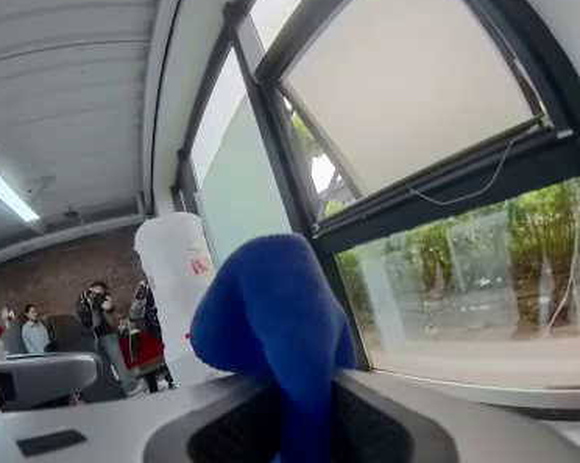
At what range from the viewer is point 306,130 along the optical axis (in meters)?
1.069

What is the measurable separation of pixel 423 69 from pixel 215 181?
5.637 ft

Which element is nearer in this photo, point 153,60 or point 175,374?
point 175,374

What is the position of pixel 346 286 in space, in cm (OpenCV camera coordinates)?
(24.4, 23.4, 97.1)

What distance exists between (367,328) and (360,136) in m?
0.823

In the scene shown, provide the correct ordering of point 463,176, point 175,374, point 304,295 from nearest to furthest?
1. point 304,295
2. point 463,176
3. point 175,374

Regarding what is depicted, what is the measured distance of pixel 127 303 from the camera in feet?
11.021

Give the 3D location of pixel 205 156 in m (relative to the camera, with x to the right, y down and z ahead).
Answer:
(-0.800, -0.707, 2.138)

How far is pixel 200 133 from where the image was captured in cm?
212.3

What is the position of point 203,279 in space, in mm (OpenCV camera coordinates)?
(-326, 178, 850)

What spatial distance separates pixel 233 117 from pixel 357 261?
1.225 metres

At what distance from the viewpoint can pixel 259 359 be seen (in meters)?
0.098

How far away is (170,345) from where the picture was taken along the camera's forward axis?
0.767 m

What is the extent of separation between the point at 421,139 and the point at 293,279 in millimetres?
828

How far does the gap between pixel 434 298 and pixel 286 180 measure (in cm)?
72.2

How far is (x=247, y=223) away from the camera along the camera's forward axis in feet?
5.297

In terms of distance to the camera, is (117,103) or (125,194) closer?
(117,103)

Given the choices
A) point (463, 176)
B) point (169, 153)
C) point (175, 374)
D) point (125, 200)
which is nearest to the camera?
point (463, 176)

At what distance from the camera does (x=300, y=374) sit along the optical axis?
3.20 inches

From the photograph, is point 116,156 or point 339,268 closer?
point 339,268

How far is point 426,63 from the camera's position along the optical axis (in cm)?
60.4

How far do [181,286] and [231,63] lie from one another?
1.458 m

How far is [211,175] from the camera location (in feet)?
6.699
